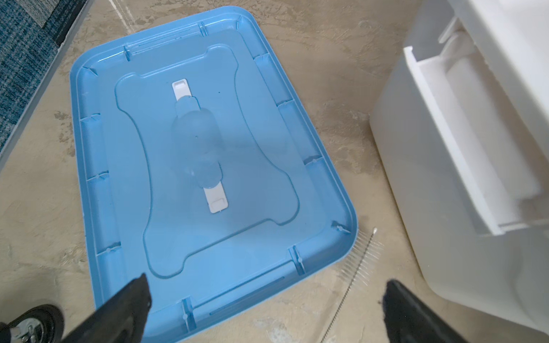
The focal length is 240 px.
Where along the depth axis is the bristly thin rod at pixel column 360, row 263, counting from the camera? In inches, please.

9.4 inches

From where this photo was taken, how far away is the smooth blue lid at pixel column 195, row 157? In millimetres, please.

262 millimetres

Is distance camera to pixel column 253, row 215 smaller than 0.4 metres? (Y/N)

Y

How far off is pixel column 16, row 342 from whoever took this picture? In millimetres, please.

202 millimetres

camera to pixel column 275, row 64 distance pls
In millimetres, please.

301 millimetres

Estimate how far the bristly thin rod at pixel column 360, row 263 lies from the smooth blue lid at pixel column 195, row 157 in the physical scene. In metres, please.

0.195 metres

